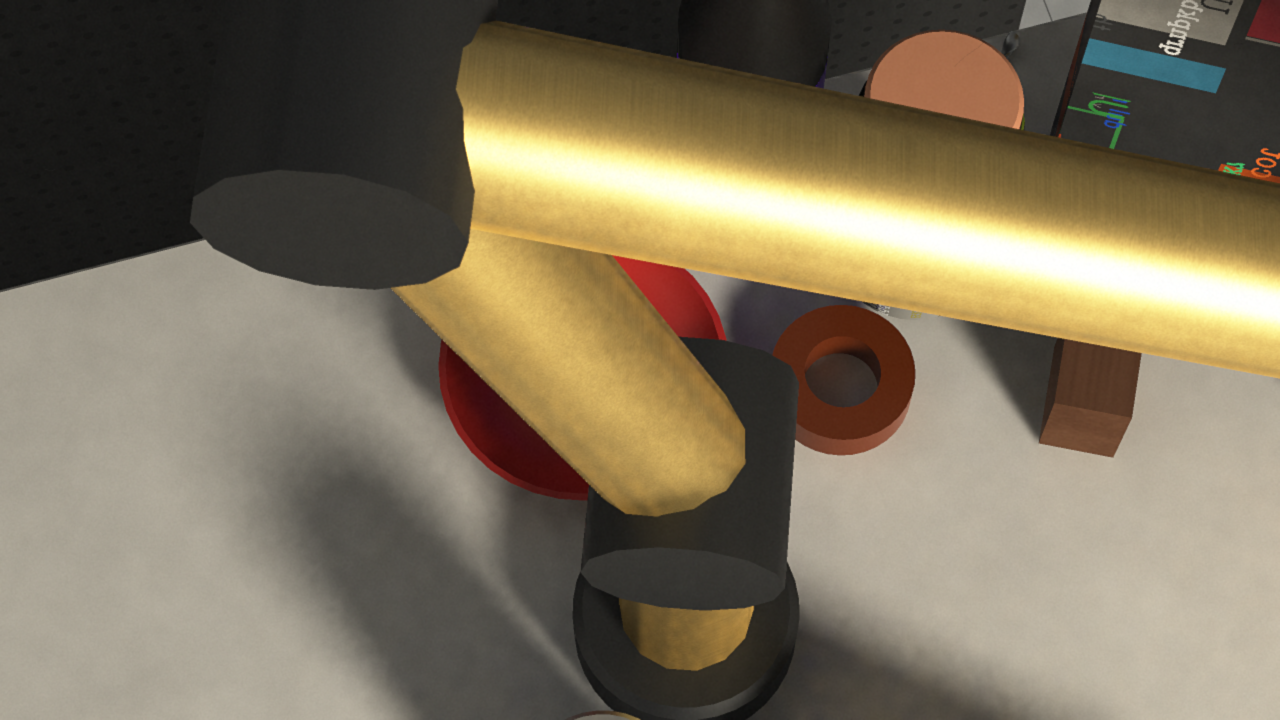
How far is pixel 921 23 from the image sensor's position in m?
1.787

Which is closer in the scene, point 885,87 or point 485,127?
point 485,127

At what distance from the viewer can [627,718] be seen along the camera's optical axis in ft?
3.171

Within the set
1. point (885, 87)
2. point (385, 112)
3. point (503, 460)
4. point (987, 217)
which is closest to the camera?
point (385, 112)

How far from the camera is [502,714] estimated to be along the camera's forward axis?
1.070m

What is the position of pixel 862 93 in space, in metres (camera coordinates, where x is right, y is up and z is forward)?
(0.087, 0.104, 1.031)

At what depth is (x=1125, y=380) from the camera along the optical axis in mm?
1072

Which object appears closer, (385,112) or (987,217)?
(385,112)

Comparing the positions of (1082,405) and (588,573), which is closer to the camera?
(588,573)

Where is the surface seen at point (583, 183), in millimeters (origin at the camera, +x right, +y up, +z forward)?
(-14, 44, 659)

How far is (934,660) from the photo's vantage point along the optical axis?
3.536 feet

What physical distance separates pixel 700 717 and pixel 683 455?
0.747 feet

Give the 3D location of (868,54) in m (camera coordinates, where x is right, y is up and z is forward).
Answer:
(0.156, 0.209, 1.807)

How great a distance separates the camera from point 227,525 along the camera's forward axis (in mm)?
1101

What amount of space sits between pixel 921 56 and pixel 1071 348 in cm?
14.5

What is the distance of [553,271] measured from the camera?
2.390ft

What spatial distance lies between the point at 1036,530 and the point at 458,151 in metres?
0.515

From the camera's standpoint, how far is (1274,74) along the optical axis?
3.192ft

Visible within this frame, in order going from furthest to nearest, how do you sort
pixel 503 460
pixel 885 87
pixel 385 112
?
pixel 503 460 > pixel 885 87 > pixel 385 112

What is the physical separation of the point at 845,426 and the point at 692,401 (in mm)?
276

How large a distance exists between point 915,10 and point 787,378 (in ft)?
2.977

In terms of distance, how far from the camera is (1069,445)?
1108mm

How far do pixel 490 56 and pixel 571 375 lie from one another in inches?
5.50
